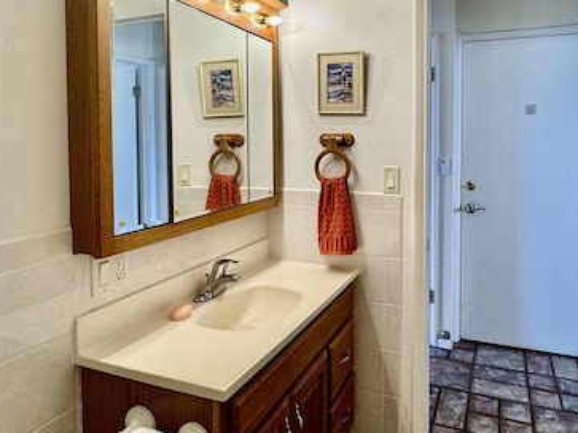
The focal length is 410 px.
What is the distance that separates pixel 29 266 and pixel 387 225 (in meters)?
1.21

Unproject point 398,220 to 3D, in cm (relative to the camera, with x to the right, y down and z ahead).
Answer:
(48, 1, 171)

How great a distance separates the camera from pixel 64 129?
119 centimetres

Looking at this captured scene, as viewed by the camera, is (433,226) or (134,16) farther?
(433,226)

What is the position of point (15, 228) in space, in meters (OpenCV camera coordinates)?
(-0.64, 0.01, 1.13)

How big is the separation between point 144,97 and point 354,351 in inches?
53.7

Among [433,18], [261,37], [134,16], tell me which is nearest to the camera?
[134,16]

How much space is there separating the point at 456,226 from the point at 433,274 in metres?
0.35

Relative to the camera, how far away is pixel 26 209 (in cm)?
114

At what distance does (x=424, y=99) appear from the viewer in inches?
63.7

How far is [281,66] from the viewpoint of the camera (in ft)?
6.02

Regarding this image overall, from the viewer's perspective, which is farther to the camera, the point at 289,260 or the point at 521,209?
the point at 521,209

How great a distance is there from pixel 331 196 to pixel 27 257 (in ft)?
3.43

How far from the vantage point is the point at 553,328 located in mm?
2477

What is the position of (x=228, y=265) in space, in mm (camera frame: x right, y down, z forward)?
(-223, 181, 1795)

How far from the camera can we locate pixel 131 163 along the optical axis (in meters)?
1.30

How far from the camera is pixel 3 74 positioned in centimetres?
105

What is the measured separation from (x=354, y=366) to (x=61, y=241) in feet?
4.27

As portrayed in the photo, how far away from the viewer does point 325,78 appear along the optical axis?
67.8 inches

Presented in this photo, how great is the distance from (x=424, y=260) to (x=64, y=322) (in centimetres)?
129

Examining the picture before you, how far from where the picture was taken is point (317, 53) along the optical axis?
1.74 meters

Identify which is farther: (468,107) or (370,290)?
(468,107)

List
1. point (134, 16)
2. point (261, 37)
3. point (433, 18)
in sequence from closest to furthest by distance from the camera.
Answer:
1. point (134, 16)
2. point (261, 37)
3. point (433, 18)
